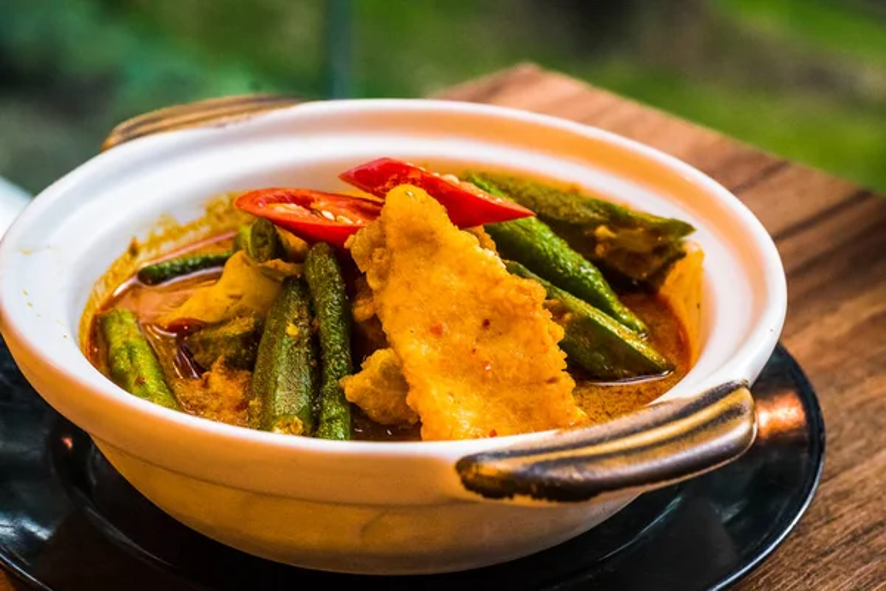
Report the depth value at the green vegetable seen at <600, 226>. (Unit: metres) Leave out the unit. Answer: 0.437
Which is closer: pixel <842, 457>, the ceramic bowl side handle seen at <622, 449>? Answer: ceramic bowl side handle seen at <622, 449>
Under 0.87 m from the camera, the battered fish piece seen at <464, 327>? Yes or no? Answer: Yes.
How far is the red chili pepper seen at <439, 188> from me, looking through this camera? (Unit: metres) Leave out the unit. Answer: 0.390
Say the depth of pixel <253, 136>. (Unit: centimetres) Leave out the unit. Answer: 46.2
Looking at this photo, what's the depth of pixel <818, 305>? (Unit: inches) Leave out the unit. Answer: 19.4
